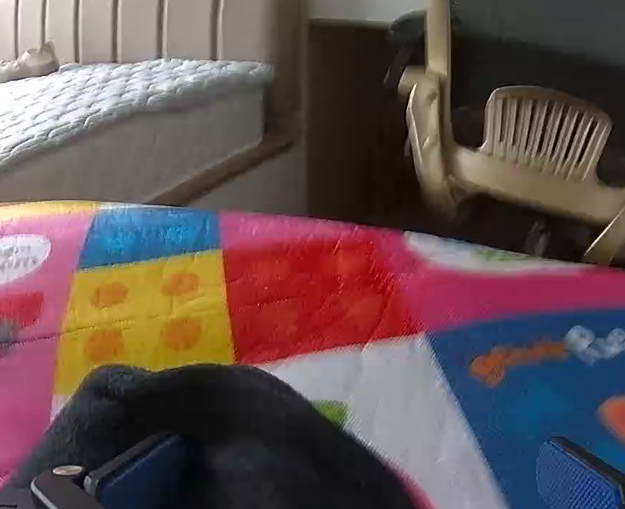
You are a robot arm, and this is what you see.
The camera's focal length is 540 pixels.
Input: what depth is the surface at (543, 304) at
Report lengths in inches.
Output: 10.8 in
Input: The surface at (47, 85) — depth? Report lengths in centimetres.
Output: 115.0 cm
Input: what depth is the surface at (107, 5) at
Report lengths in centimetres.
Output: 133.4 cm
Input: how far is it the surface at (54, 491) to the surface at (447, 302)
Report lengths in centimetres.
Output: 23.1 cm
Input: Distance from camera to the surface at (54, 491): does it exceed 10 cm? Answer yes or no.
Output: no
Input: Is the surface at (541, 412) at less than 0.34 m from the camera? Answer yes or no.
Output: yes
